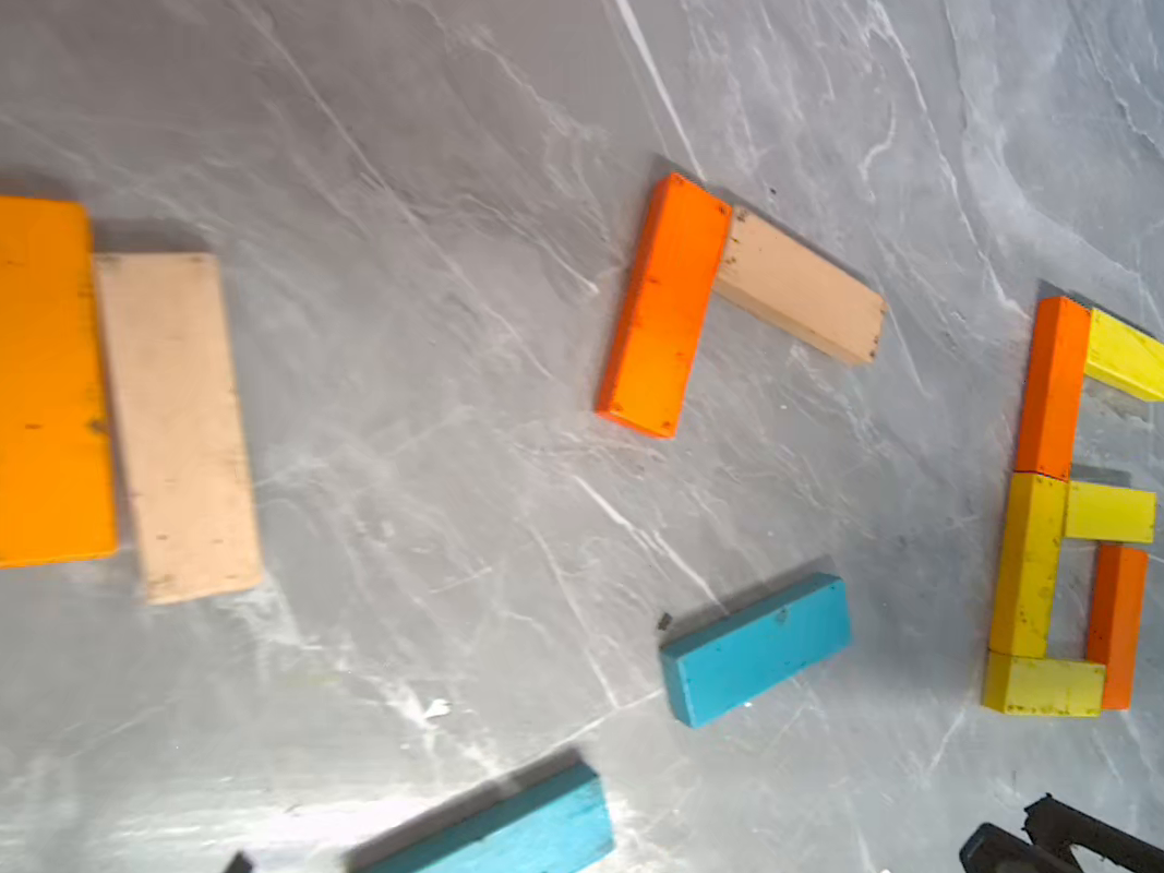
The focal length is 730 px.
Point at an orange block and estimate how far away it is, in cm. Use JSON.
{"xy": [686, 215], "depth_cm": 27.6}
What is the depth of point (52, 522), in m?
0.190
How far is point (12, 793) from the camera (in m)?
0.200
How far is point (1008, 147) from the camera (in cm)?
38.6
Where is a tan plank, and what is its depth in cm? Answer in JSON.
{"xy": [163, 297], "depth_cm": 19.9}
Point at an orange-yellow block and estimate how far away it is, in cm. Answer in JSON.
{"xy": [16, 242], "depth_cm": 18.4}
